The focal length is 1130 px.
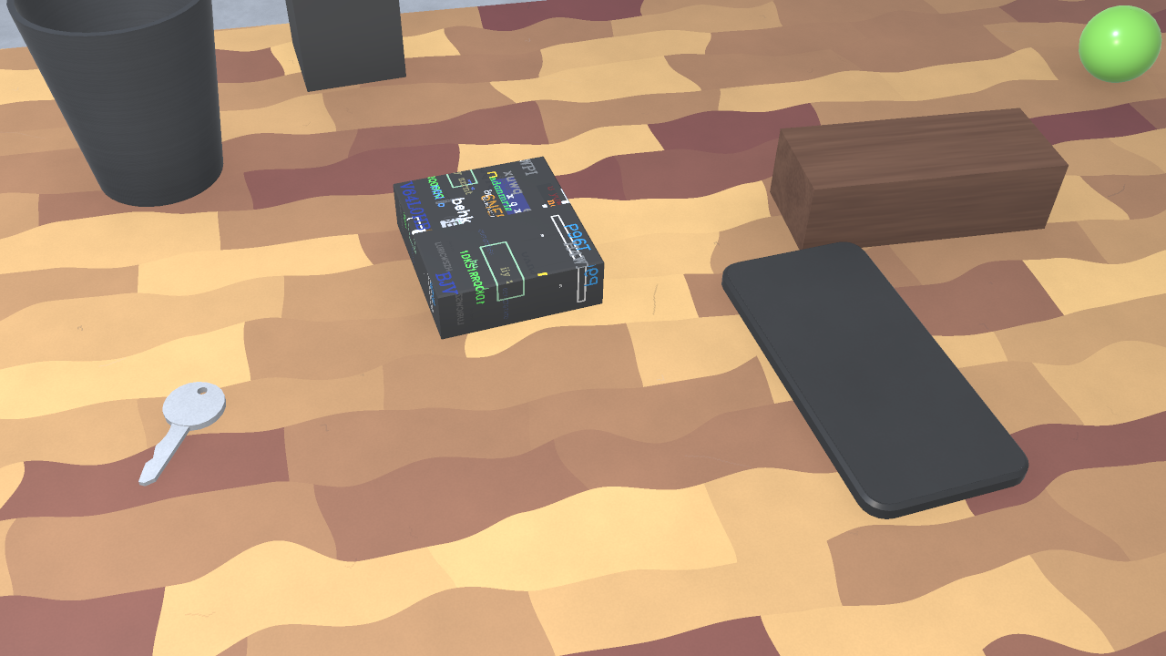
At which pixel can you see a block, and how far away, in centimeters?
(915,179), 51.6 centimeters

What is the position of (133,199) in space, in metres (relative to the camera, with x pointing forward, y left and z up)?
(0.546, 0.217, 0.062)

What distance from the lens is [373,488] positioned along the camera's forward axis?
427mm

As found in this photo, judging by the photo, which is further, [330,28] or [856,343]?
[330,28]

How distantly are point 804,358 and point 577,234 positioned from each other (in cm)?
11.3

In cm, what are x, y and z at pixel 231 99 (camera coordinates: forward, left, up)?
(62.1, 19.3, 12.5)

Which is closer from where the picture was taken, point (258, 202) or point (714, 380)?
point (714, 380)

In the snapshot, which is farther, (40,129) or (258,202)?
(40,129)

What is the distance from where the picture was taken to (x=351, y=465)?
435mm

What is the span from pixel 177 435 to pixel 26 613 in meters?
0.084

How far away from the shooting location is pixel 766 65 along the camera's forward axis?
0.661 meters

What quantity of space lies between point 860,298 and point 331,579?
256 mm

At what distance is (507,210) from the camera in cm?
51.2

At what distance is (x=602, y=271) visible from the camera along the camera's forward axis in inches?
19.35

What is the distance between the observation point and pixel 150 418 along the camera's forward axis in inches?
17.71

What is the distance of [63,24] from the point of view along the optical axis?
532mm

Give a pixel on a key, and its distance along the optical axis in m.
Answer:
(183, 420), 0.445 m

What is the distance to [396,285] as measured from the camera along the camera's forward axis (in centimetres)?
51.1

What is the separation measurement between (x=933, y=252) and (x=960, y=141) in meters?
0.055
